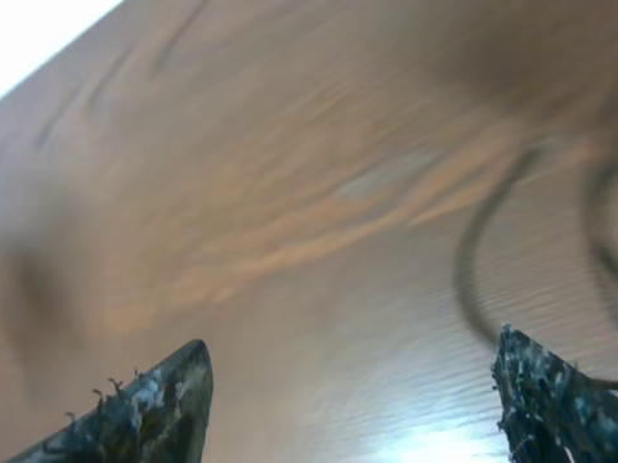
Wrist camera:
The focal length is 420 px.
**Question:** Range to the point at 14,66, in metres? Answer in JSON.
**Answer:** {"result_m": 0.52}

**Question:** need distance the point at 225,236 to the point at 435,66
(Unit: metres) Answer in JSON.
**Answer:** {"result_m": 0.23}

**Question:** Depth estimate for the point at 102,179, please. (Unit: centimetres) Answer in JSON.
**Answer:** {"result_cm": 46}

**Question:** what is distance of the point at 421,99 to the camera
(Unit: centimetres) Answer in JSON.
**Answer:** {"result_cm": 31}

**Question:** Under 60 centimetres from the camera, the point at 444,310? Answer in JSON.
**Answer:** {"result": true}

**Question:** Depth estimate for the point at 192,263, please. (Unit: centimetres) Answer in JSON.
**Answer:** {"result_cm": 40}

